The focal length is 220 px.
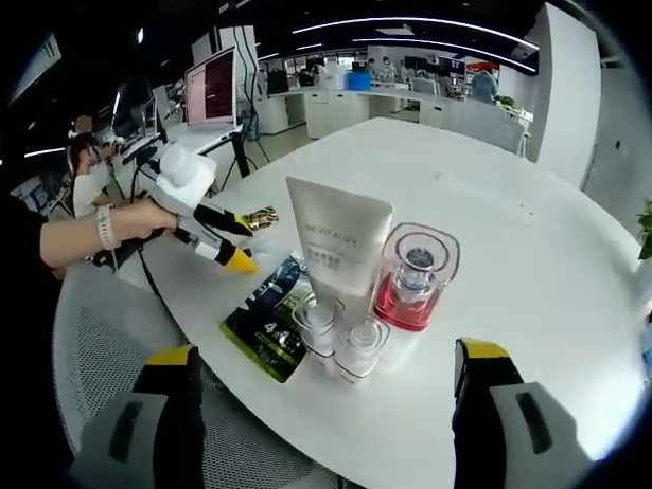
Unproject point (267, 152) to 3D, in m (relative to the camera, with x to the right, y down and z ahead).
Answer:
(-0.744, -1.171, 2.612)

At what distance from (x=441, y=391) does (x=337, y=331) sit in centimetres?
15.8

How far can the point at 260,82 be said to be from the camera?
8.796ft

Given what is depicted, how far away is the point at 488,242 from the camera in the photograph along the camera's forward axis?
31.5 centimetres

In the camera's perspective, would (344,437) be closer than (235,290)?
Yes

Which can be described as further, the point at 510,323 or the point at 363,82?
the point at 363,82

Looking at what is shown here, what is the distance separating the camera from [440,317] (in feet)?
0.778

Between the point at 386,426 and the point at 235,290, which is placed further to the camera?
the point at 235,290

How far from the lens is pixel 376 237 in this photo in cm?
10.6

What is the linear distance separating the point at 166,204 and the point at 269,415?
0.258 metres

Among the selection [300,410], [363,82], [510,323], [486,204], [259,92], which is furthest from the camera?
[259,92]

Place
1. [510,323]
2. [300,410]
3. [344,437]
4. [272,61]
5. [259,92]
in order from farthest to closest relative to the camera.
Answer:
1. [272,61]
2. [259,92]
3. [510,323]
4. [300,410]
5. [344,437]

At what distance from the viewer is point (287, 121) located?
10.662 ft

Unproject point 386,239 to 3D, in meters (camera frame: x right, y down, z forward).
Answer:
(0.031, -0.002, 0.112)

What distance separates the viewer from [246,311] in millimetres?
264

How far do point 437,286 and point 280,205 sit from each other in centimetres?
38.0

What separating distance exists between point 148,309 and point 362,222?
363mm

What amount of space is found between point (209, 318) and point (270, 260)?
0.126 m

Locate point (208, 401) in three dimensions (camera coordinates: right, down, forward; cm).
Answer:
(-13.2, 17.5, 17.6)

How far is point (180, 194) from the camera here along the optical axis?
21.1cm

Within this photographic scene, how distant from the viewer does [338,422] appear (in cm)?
16.4

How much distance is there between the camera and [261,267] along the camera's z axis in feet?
1.055

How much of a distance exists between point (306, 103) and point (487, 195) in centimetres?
281.2
